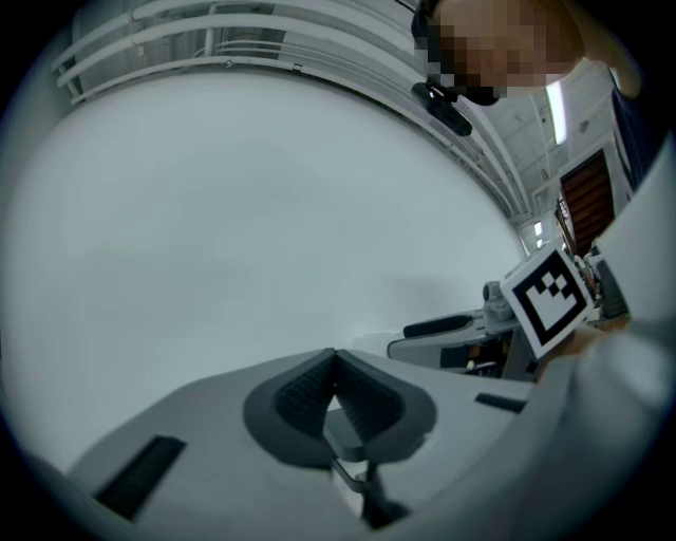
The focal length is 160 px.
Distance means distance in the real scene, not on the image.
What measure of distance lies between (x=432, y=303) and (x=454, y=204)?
23.69 inches

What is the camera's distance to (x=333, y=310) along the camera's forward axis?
22.8 cm

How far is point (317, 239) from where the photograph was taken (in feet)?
0.84

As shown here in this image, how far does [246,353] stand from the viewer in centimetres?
16.4

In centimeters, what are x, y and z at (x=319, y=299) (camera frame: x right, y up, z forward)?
(-2.7, -4.1, 22.5)

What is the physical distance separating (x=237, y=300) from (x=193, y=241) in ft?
0.35

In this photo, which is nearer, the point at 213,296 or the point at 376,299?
the point at 213,296

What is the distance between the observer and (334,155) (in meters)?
0.36

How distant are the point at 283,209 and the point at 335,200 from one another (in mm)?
108

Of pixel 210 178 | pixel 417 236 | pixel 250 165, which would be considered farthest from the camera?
pixel 417 236

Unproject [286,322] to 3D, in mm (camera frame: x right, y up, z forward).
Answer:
(-67, -67, 196)

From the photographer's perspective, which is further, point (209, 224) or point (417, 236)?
point (417, 236)

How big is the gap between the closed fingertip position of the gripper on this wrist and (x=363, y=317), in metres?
0.14

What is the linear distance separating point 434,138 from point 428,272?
160.8 cm

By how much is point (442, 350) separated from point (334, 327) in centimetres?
14.2

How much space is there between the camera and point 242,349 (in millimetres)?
163

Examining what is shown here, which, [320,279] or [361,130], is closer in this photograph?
[320,279]

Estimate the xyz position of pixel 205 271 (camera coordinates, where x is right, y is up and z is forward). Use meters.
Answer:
(-0.173, 0.000, 0.171)

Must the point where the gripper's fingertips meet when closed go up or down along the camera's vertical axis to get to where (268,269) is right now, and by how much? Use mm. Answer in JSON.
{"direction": "up", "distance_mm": 55}

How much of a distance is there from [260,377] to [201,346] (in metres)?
0.15

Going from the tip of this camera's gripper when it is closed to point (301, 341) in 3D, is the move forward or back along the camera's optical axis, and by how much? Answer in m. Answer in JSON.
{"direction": "forward", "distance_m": 0.086}

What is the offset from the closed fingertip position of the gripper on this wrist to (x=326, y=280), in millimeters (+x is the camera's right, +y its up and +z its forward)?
(-26, 39, 129)

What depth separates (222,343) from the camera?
0.15m

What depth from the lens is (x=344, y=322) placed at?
0.752ft

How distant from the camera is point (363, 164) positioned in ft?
1.31

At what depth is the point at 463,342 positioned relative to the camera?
0.11 meters

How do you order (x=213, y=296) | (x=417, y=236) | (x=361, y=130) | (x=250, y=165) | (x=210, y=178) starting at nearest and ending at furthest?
(x=213, y=296)
(x=210, y=178)
(x=250, y=165)
(x=417, y=236)
(x=361, y=130)
